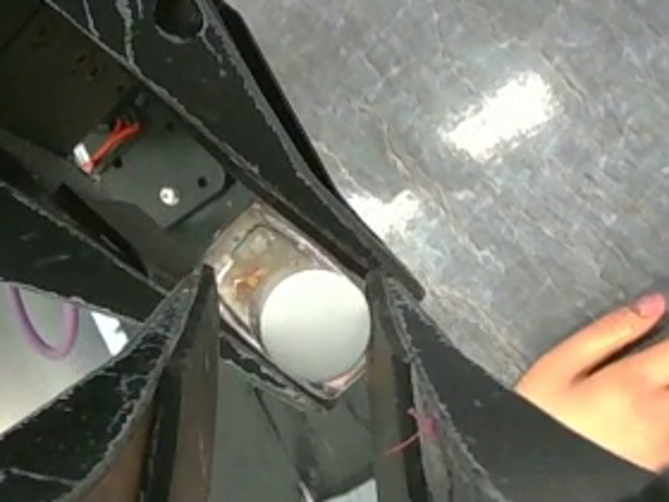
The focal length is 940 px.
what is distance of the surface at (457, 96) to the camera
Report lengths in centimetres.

Maybe 49.4cm.

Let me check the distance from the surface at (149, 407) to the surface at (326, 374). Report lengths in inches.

Estimated: 1.7in.

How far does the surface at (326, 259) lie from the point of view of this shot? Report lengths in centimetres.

The camera is 17.2cm from the surface at (326, 259).

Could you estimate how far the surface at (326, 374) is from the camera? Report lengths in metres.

About 0.132m.

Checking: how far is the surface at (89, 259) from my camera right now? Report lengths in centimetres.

The depth is 15.8cm.

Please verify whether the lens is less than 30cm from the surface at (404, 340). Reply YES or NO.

YES

